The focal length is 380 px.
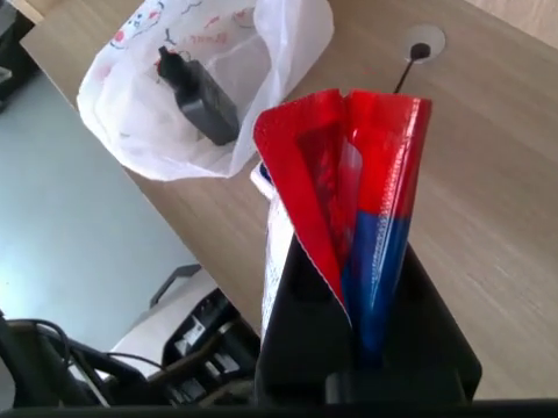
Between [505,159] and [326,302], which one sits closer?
[326,302]

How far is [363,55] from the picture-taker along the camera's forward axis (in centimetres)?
49.2

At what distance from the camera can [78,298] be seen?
4.694 feet

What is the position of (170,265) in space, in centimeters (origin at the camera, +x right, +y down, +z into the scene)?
(-37.6, 19.7, 135.3)

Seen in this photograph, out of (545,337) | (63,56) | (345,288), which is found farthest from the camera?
(63,56)

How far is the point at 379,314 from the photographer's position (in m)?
0.068

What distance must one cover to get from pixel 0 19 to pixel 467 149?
1985 millimetres

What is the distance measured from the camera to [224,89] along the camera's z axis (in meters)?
0.538

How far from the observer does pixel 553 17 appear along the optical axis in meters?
0.380

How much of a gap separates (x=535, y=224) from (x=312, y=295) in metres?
0.395

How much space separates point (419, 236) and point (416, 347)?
1.197 feet

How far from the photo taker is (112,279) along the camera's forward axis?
141.2 centimetres

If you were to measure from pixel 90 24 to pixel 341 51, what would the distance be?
0.458m

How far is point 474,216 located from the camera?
0.395 metres

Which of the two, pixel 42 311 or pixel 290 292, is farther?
pixel 42 311

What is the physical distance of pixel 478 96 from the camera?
0.429 meters

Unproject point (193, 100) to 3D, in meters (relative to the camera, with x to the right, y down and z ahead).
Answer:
(-0.094, -0.122, 0.429)

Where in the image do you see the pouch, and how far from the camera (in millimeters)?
[359,221], 71 millimeters
